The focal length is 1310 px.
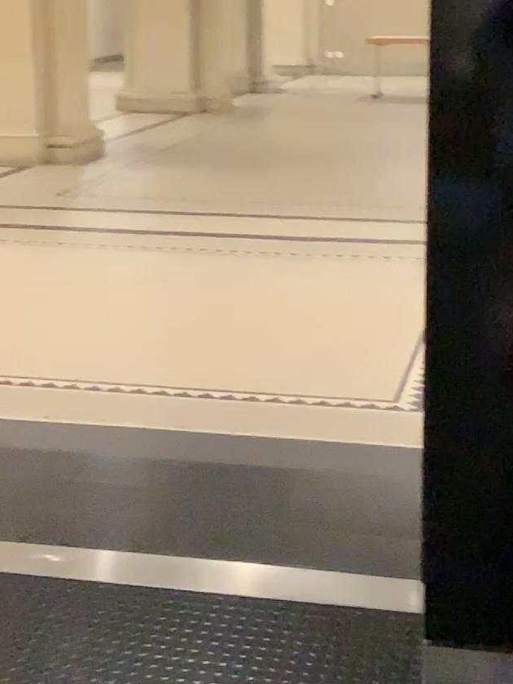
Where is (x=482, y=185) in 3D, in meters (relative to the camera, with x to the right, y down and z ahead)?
(0.42, -0.29, 2.40)

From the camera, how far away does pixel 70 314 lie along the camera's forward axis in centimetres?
495

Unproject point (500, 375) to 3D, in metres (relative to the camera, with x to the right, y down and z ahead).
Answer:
(0.46, 0.06, 2.50)

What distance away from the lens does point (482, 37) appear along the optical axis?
7.63 ft

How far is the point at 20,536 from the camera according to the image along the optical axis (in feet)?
10.9

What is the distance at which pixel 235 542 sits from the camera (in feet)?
10.8

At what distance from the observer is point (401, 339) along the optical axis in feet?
15.8

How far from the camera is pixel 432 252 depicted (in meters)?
2.45

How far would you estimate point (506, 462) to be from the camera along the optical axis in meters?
2.55

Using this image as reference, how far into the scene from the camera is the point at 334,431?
4119 millimetres

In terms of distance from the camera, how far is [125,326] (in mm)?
4884
